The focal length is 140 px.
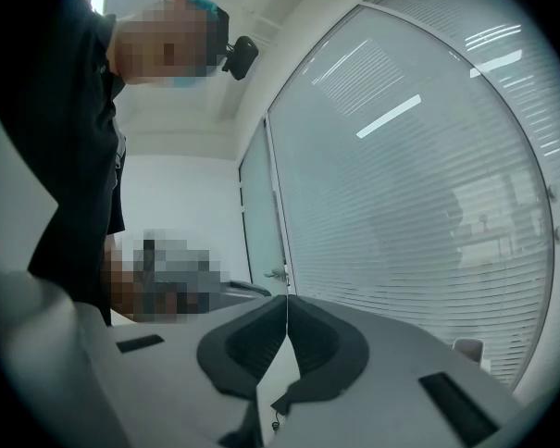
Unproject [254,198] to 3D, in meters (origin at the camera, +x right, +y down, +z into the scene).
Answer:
(-0.241, -0.236, 1.275)

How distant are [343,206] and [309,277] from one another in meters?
0.409

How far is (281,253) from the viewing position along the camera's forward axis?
0.882m

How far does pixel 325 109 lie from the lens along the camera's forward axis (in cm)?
52.8

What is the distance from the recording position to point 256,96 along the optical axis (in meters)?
1.115

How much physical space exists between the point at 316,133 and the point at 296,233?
533 millimetres

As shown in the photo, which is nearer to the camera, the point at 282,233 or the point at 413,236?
the point at 413,236

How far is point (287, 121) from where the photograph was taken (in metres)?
0.779

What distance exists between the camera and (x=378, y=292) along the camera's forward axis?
400 millimetres

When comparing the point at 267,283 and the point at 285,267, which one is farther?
the point at 267,283

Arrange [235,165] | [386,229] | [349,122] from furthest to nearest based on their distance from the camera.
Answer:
[235,165]
[349,122]
[386,229]

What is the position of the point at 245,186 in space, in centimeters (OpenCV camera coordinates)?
(-37.4, -40.7, 147.6)

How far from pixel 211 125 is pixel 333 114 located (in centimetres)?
193.8

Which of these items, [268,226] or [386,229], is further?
[268,226]

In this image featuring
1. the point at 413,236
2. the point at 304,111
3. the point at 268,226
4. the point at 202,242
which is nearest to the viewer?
the point at 413,236

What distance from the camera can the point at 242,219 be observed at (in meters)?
1.644

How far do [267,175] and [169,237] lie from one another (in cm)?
124.1

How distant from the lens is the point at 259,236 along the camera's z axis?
1.206 m

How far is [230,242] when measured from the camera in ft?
5.118

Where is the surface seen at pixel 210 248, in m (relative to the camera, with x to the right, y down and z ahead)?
(-0.776, 0.273, 1.470)

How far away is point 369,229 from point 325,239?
0.211 m

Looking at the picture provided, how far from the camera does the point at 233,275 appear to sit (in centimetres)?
152.7

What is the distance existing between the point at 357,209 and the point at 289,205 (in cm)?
42.6
